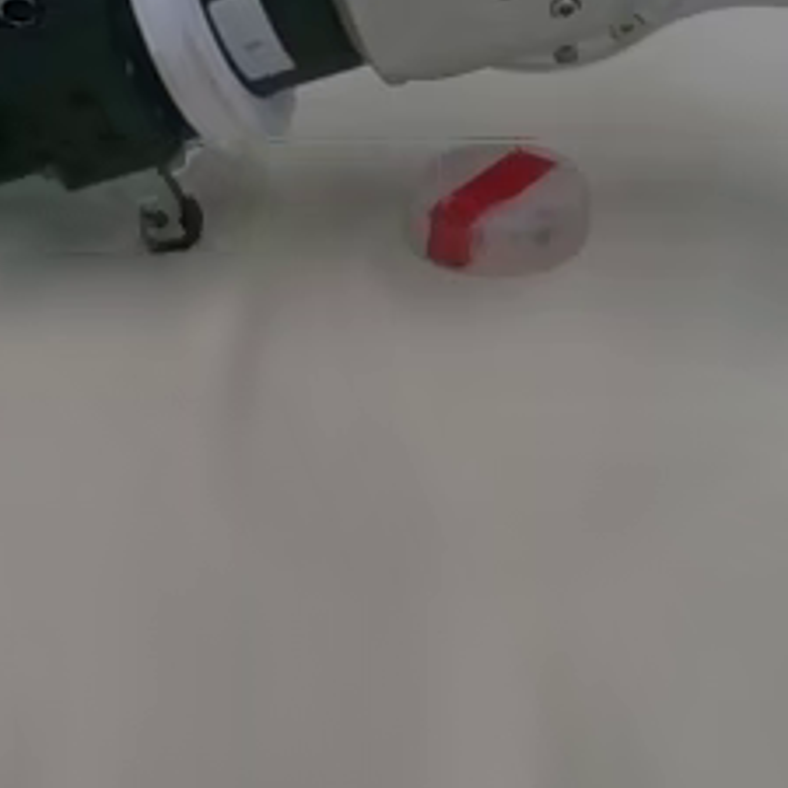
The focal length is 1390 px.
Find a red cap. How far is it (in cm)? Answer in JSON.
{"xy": [485, 197], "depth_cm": 29.5}
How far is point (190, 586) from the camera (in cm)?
23.6
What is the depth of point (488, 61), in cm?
26.9
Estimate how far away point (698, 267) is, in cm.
29.4
